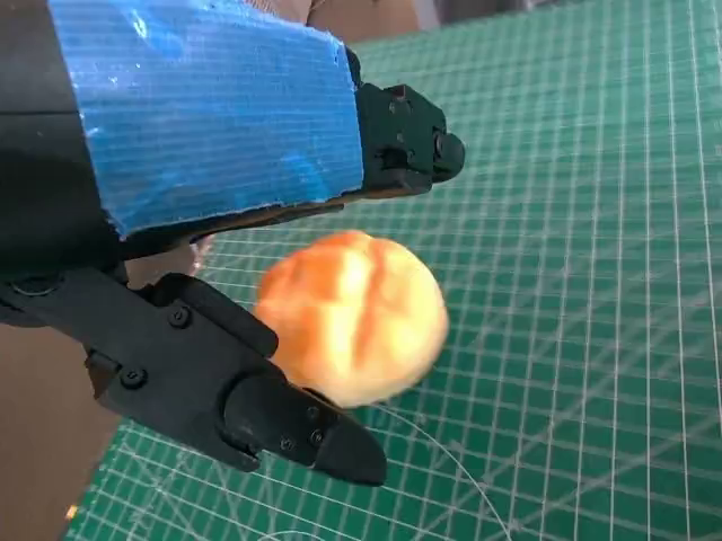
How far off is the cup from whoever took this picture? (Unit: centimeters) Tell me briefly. I can't see the cup here.
